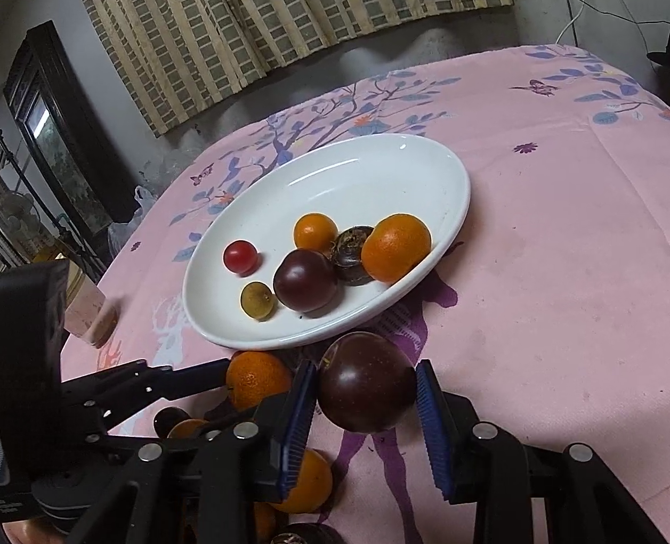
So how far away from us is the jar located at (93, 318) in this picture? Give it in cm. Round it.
35
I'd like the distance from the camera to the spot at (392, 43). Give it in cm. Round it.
87
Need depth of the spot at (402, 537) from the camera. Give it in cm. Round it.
11
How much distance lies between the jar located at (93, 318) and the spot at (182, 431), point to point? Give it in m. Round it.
0.29
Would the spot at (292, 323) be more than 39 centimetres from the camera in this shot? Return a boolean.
false
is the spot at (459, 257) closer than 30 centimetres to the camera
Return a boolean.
true
